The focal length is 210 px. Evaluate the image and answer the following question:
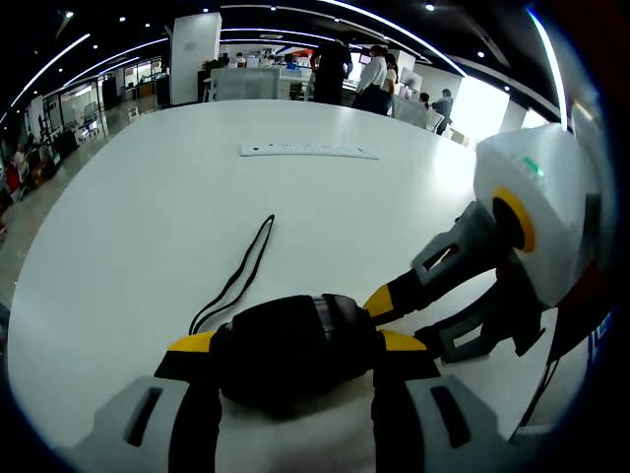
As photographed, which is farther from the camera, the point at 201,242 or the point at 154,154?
the point at 154,154

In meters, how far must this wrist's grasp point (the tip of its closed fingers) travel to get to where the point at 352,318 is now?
0.042

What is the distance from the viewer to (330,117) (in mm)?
549

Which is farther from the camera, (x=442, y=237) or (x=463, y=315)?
(x=442, y=237)

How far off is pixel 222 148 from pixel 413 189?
0.351 meters

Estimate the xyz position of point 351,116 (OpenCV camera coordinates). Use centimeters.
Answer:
(16.1, -40.9, 60.4)

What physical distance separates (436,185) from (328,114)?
0.409 metres

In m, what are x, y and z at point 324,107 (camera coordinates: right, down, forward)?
(0.072, -0.471, 0.645)

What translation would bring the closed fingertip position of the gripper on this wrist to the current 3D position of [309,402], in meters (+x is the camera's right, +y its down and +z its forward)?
(0.000, 0.056, -0.006)

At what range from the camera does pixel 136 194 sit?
23.0 centimetres

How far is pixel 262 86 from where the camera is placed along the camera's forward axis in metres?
1.097

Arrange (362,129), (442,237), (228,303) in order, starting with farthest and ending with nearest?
(362,129), (228,303), (442,237)

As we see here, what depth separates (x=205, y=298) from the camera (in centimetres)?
15.3

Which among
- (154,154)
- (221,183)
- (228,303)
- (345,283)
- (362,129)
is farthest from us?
(362,129)

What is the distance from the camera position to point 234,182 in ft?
0.864

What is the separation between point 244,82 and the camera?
42.02 inches

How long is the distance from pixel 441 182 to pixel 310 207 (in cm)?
31.9

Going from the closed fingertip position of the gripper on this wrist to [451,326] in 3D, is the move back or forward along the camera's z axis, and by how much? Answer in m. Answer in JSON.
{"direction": "back", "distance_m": 0.024}

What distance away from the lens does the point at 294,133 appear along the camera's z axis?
410 millimetres

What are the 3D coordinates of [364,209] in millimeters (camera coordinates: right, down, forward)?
(77, -36, 255)

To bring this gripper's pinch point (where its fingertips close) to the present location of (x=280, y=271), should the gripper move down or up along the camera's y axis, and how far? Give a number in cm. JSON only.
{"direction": "up", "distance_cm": 2.8}

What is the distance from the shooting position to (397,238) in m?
0.226

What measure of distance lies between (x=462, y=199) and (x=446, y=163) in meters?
0.213

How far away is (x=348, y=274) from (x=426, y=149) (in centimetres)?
55.3

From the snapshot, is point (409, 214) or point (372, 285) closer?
point (372, 285)

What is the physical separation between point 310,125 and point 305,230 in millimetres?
365

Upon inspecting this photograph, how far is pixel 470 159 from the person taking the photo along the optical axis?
2.005 feet
